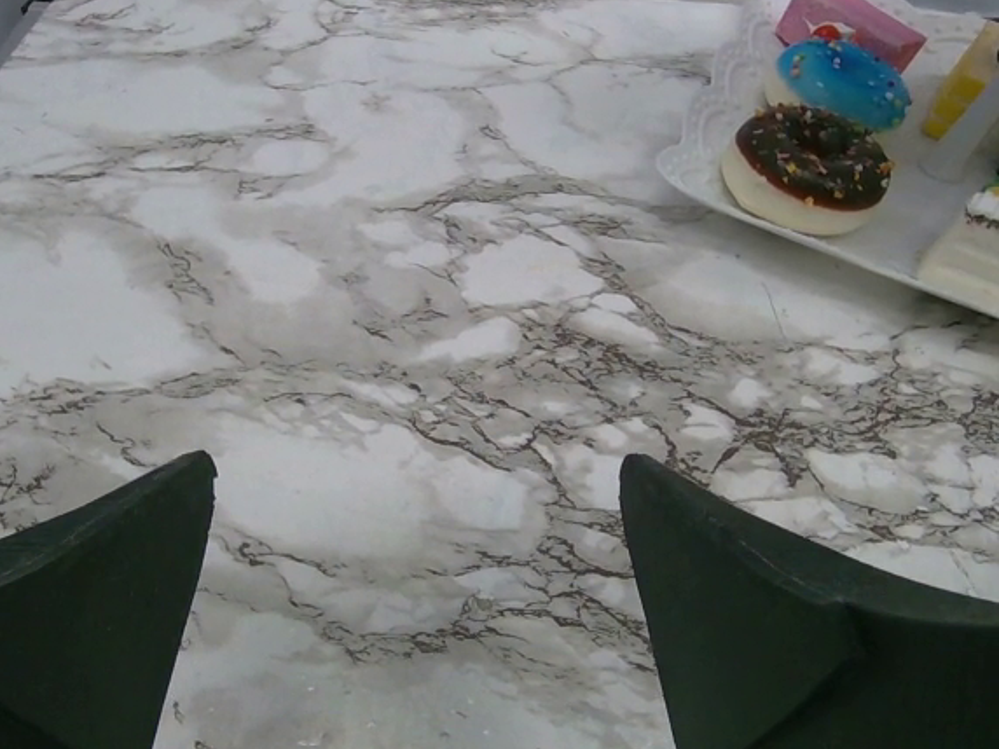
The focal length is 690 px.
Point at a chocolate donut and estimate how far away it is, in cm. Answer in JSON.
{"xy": [806, 164], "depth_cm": 27.9}
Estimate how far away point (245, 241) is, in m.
0.284
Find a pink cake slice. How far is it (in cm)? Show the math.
Location: (846, 21)
Edges: (787, 7), (925, 39)
Apparent size = √((925 - 787)² + (39 - 7)²) = 142 px
Actual size ≈ 7.1 cm
Depth = focal length × actual size / apparent size = 690 × 7.1 / 142 = 34.5 cm
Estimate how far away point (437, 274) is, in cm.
28.0
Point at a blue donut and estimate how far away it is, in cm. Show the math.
Location: (842, 79)
Edges: (776, 58), (909, 95)
Apparent size = √((909 - 776)² + (95 - 58)²) = 138 px
Actual size ≈ 6.2 cm
Depth = focal length × actual size / apparent size = 690 × 6.2 / 138 = 31.0 cm
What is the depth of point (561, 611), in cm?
20.4
